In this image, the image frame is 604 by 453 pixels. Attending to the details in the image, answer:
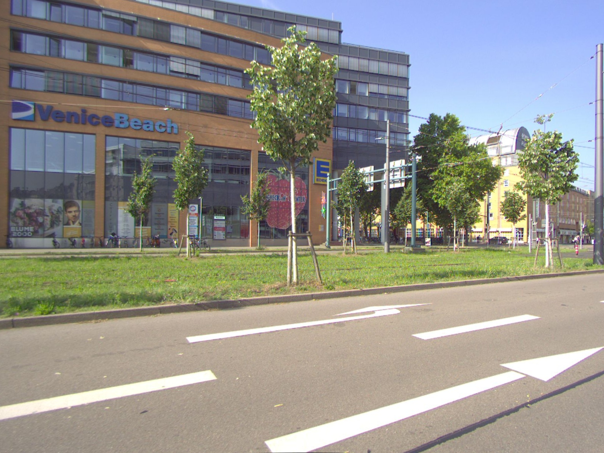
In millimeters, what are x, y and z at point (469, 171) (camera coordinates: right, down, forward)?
(24387, -7692, 54086)

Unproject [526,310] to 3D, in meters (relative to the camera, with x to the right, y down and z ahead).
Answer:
(4.18, 1.50, 6.88)

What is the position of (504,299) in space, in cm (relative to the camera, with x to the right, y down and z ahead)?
(434, 150, 792)

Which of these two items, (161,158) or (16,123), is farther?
(161,158)

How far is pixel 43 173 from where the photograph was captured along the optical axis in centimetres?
3448

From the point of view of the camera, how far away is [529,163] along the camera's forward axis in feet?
49.6

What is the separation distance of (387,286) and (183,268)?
26.8 ft

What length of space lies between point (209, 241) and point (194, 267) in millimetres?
26292

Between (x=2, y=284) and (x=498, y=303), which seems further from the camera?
(x=2, y=284)

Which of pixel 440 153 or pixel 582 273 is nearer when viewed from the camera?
pixel 582 273

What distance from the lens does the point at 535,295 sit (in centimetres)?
853

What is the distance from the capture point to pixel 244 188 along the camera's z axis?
137ft

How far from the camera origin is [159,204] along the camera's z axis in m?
37.9

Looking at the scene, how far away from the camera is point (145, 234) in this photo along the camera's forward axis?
3737 centimetres

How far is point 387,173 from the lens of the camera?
28005mm

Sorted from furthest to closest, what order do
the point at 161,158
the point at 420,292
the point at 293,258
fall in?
the point at 161,158 → the point at 293,258 → the point at 420,292

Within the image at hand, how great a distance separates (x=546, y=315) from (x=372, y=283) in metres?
3.67

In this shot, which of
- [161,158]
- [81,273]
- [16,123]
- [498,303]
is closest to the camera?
[498,303]

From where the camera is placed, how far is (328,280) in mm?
9103

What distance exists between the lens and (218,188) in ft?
133

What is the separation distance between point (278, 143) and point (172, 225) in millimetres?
32087

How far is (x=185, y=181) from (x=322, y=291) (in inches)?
529

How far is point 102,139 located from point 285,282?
112 feet
